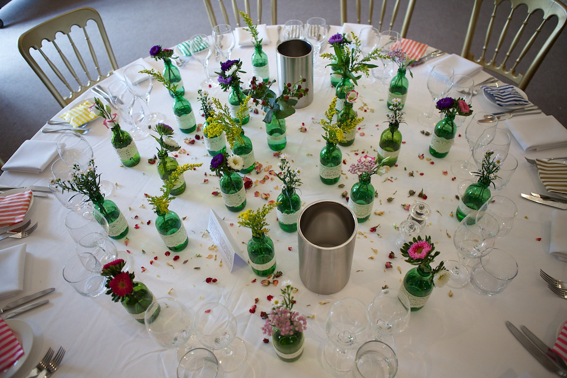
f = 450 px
Is the stainless steel ice bucket near <325, 245> more than 22 cm wide, edge to edge?
=> No
Is the wine glass near <471, 245> more than 10 cm wide, edge to edge?
=> No
Is the green glass bottle near <362, 198> more than 3 cm wide, edge to edge?
=> Yes
Find the depth of the stainless steel ice bucket near <325, 245>.
=> Approx. 98.2 cm
longest dimension the wine glass near <471, 245>
=> Approx. 17.2 cm
Tell me the distance from the viewpoint to the folded napkin near <505, 95>.
=> Approx. 130.6 cm
Check which of the white napkin near <460, 65> and the green glass bottle near <362, 198> is farther from the camera.
=> The white napkin
